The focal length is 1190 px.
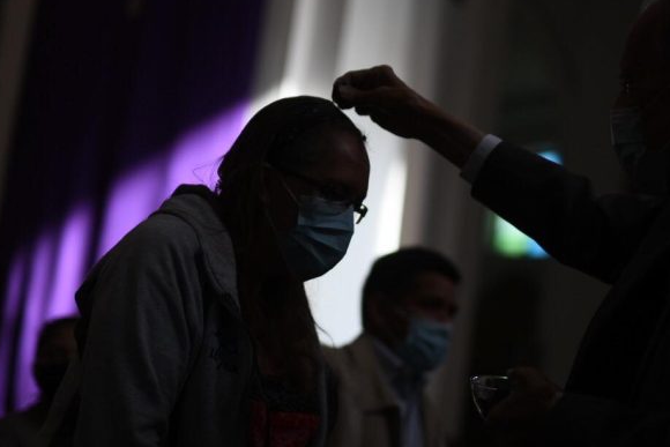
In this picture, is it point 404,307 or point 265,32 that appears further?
point 265,32

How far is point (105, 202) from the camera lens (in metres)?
5.95

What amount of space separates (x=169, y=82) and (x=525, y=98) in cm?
1440

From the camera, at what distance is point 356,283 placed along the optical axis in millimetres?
6056

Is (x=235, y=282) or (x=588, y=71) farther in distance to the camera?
(x=588, y=71)

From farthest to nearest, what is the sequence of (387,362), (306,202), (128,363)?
(387,362), (306,202), (128,363)

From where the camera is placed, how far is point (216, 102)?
19.4 ft

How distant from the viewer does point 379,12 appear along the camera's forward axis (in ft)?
21.2

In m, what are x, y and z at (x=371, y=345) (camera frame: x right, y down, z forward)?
(0.12, 0.39, 3.78)

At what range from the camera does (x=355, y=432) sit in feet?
10.9

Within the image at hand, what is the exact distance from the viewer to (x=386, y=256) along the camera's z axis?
3.95 metres

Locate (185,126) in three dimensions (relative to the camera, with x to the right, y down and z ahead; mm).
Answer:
(-740, -479, 5924)

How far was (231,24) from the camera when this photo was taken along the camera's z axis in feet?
19.6

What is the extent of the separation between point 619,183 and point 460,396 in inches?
221

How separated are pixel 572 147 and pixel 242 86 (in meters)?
8.31

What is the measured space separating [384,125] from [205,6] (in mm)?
3759

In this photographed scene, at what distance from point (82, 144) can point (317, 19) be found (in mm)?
1345

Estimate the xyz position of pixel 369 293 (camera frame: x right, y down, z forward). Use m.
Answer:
(0.11, 0.23, 3.93)

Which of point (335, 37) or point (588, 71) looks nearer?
point (335, 37)

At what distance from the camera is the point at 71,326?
3.76 m

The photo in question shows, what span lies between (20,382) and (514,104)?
1510 cm

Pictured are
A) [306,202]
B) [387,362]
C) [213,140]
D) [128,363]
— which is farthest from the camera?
[213,140]

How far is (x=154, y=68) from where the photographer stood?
19.7 ft
